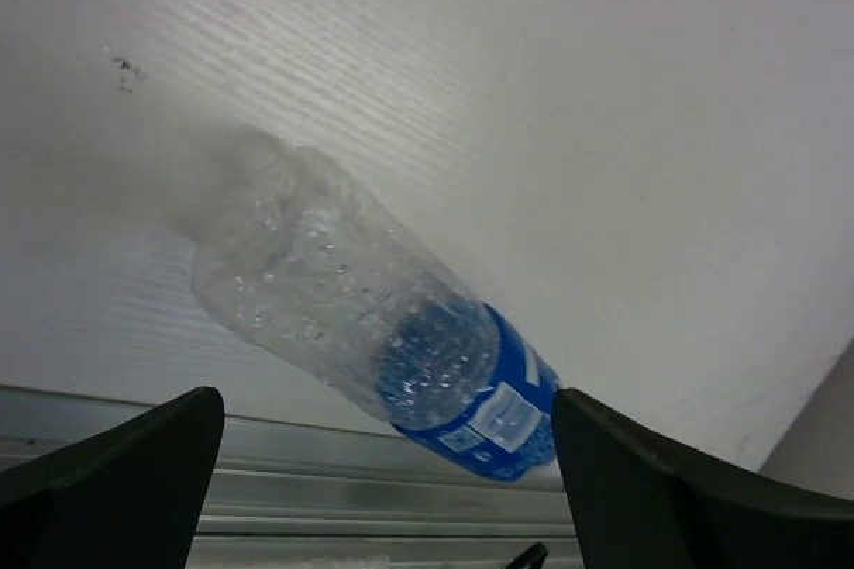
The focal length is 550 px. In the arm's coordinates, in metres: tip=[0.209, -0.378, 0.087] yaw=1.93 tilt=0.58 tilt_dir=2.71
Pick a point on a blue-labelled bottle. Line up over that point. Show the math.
Blue-labelled bottle: pixel (307, 268)
Spot straight below the gripper: (302, 288)
Error right in the picture: about 0.004 m
Error up in the picture: about 0.007 m
Picture right, in the arm's axes = (cos(yaw), sin(yaw)) = (cos(1.93), sin(1.93)) = (-0.352, 0.936)
Picture up, in the arm's axes = (-sin(yaw), cos(yaw)) = (-0.936, -0.352)
Move = error right * picture right + error up * picture up = 0.004 * (-0.352, 0.936) + 0.007 * (-0.936, -0.352) = (-0.008, 0.001) m
Goal = tip + move = (0.209, -0.378) + (-0.008, 0.001) = (0.201, -0.377) m
Length of the move = sqrt((-0.008)^2 + 0.001^2) = 0.008 m
Lined up already (within 0.02 m)? 0.008 < 0.02, so yes
